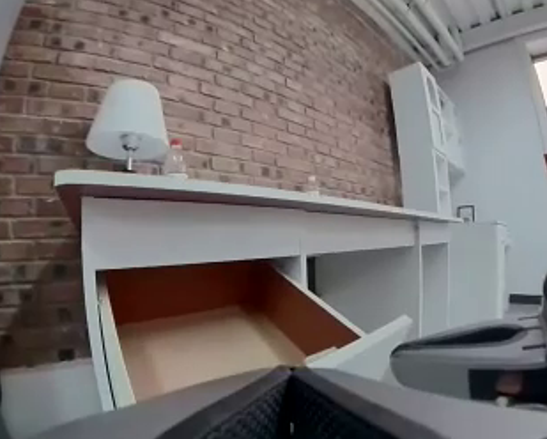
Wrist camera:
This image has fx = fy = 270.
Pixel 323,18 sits 1462mm from the camera.
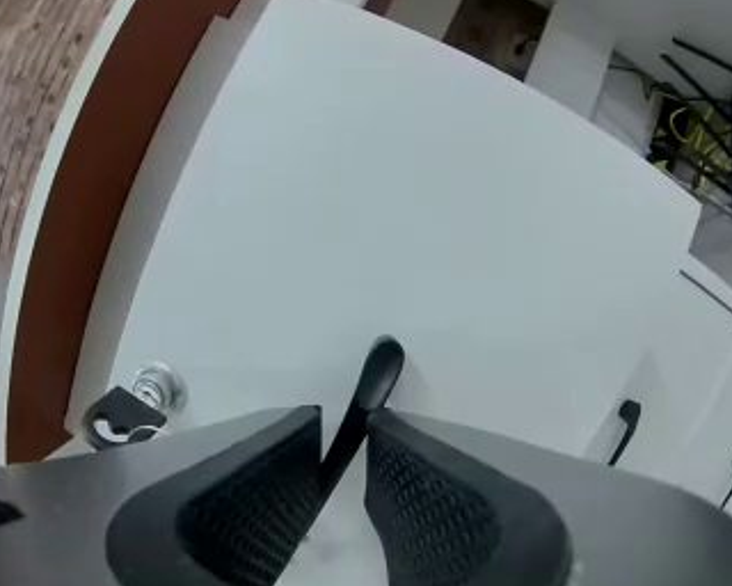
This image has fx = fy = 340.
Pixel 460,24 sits 607mm from the camera.
